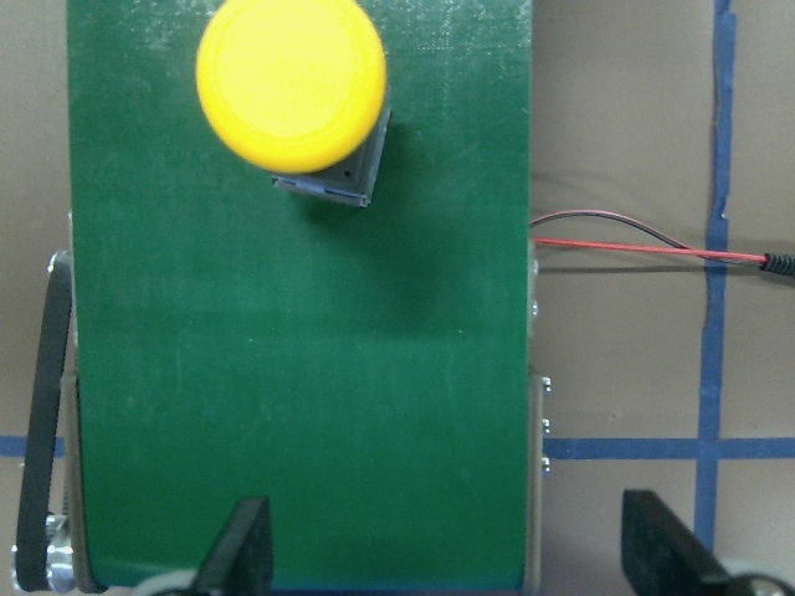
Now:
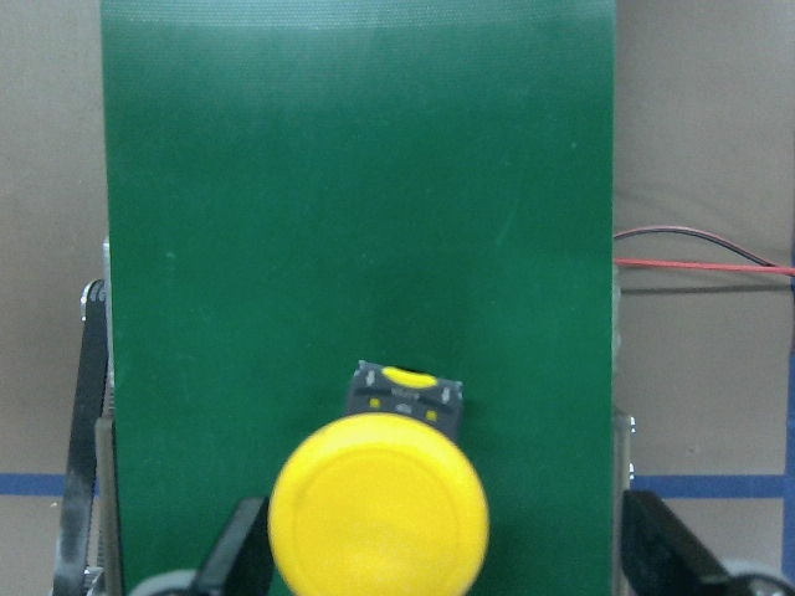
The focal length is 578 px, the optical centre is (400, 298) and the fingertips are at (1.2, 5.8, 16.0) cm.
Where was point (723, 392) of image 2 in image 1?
[642, 364]
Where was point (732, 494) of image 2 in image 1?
[650, 456]
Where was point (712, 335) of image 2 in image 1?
[631, 311]
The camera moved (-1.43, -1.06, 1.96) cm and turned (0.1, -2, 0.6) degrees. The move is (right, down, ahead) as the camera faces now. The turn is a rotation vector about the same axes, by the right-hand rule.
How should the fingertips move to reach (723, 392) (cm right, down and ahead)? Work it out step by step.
Same point in image 1: (642, 364)
Lens distortion: small
With the camera's turn undone = (642, 364) rotated by (-0.1, 2, -0.6) degrees = (667, 363)
Parallax in x = 667 - 723 = -56 px
Pixels from centre = 667 - 400 = 267 px
Depth = (focal length * move right - pixels from centre * move ahead) / parallax = (578 * (-1.43) - 267 * 1.96) / (-56) = (-826.54 - 523.32) / (-56) = -1349.86 / (-56) = 24.1 cm
Right of the camera = (x - centre x) * depth / focal length = (723 - 400) * 24.1 / 578 = 13.5 cm
Down from the camera = (y - centre y) * depth / focal length = (392 - 298) * 24.1 / 578 = 3.9 cm
Offset = (right, down, depth) - fingertips = (13.5, 3.9, 24.1) - (1.2, 5.8, 16.0) = (12.3, -1.9, 8.1) cm
Is that point where the fingertips would close? no
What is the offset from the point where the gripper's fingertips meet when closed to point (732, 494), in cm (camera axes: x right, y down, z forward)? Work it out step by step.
Same point in image 1: (650, 456)
Lens distortion: small
With the camera's turn undone = (650, 456) rotated by (-0.1, 2, -0.6) degrees = (676, 457)
Parallax in x = 676 - 732 = -56 px
Pixels from centre = 676 - 400 = 276 px
Depth = (focal length * move right - pixels from centre * move ahead) / parallax = (578 * (-1.43) - 276 * 1.96) / (-56) = (-826.54 - 540.96) / (-56) = -1367.5 / (-56) = 24.4 cm
Right of the camera = (x - centre x) * depth / focal length = (732 - 400) * 24.4 / 578 = 14.0 cm
Down from the camera = (y - centre y) * depth / focal length = (494 - 298) * 24.4 / 578 = 8.3 cm
Offset = (right, down, depth) - fingertips = (14.0, 8.3, 24.4) - (1.2, 5.8, 16.0) = (12.8, 2.5, 8.4) cm
Is that point where the fingertips would close? no
